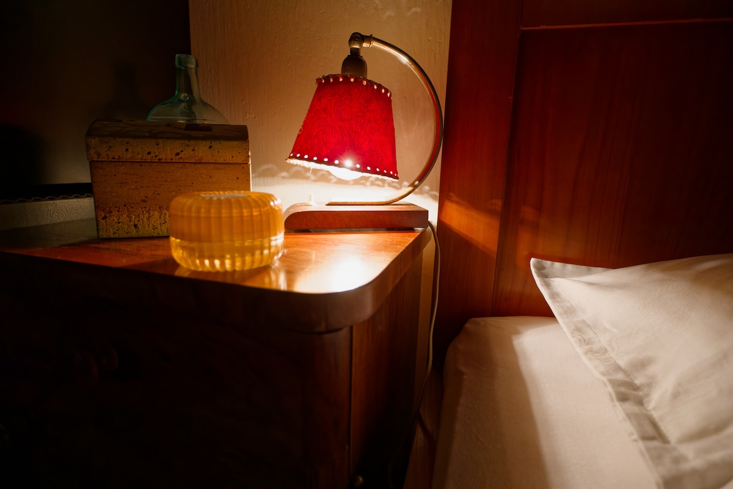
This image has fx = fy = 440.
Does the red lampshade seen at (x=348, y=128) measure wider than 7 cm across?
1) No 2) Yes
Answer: 2)
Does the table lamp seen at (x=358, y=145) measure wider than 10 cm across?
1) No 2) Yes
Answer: 2)
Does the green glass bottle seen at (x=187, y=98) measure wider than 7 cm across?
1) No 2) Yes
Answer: 2)
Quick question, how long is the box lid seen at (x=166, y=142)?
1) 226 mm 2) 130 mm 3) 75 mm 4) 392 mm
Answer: 1)
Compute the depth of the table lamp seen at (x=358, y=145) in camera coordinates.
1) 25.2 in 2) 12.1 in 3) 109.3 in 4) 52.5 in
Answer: 1)
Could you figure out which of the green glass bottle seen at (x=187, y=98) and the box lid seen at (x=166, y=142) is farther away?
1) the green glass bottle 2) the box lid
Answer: 1)
